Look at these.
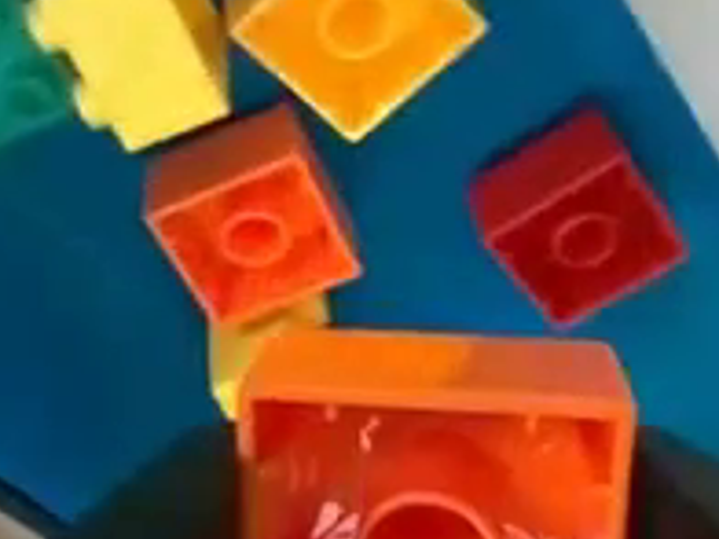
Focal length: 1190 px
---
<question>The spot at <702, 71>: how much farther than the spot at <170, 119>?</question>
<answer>approx. 5.1 cm</answer>
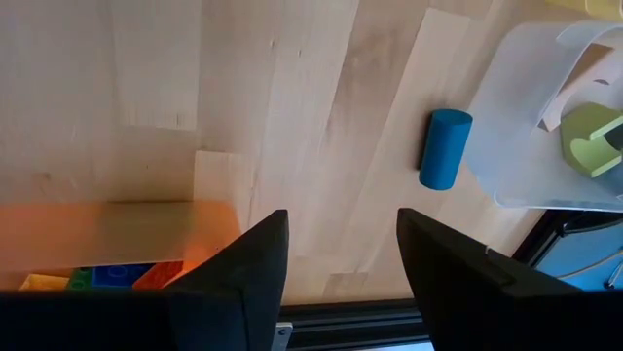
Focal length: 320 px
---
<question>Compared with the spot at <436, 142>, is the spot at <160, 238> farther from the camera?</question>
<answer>no</answer>
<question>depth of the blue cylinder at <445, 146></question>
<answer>approx. 24.3 cm</answer>
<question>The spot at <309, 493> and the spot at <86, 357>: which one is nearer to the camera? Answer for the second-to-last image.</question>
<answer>the spot at <309, 493></answer>
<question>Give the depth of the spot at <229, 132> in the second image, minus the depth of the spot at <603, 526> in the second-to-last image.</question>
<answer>12.9 cm</answer>
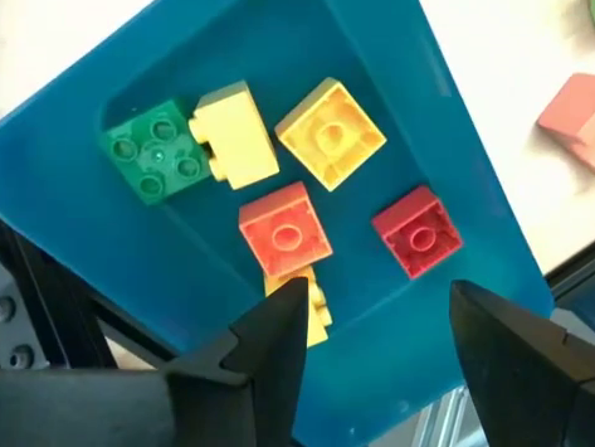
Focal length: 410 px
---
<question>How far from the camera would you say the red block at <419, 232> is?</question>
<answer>approx. 19.0 cm</answer>
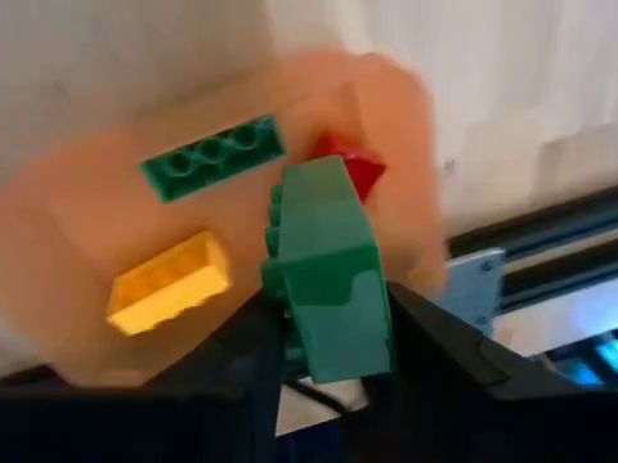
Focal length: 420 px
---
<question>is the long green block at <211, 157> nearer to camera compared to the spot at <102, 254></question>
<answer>yes</answer>
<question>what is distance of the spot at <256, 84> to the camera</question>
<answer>approx. 19.6 cm</answer>
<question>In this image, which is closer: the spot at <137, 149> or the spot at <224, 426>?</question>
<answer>the spot at <224, 426></answer>
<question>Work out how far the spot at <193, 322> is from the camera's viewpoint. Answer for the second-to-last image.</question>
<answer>approx. 17.0 cm</answer>
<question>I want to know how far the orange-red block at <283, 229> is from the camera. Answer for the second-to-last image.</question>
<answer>approx. 17.8 cm</answer>
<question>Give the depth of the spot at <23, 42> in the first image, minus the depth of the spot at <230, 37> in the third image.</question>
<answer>3.4 cm</answer>
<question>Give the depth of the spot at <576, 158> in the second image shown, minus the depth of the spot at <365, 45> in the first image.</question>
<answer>8.9 cm</answer>
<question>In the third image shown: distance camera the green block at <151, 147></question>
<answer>approx. 15.6 cm</answer>
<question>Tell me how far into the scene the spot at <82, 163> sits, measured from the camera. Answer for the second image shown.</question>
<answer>approx. 21.5 cm</answer>
